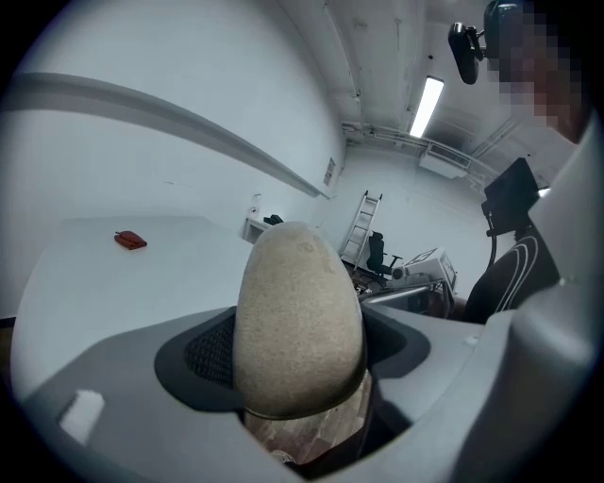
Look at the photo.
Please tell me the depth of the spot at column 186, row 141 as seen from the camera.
Looks like 70.8 cm.
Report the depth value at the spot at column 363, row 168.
Maybe 283.1 cm.
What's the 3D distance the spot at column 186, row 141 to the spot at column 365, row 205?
Around 303.3 cm, point to point.
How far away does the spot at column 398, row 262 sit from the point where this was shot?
Roughly 256.0 cm from the viewpoint.
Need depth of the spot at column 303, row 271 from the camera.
Depth: 7.4 cm.
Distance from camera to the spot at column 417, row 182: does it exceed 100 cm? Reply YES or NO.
YES
